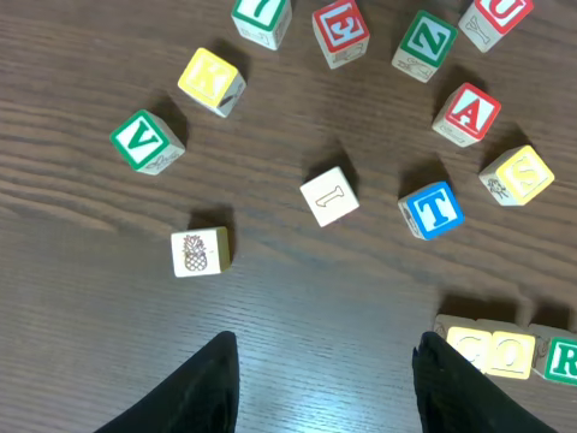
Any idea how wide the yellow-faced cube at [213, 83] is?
about 39 mm

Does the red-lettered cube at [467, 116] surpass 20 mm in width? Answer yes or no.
yes

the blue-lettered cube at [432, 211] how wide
about 34 mm

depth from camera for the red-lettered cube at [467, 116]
about 257 mm

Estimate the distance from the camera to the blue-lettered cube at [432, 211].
about 258 mm

